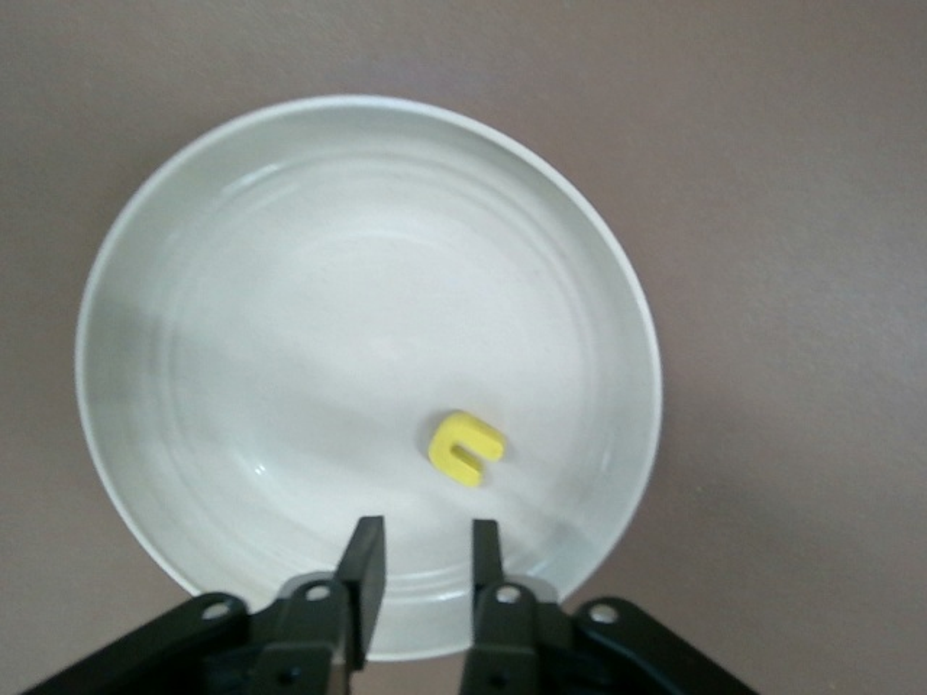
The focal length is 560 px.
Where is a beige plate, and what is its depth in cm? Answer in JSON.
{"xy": [175, 290], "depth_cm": 19.8}
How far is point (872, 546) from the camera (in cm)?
21.5
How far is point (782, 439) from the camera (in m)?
0.21
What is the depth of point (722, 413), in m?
0.21
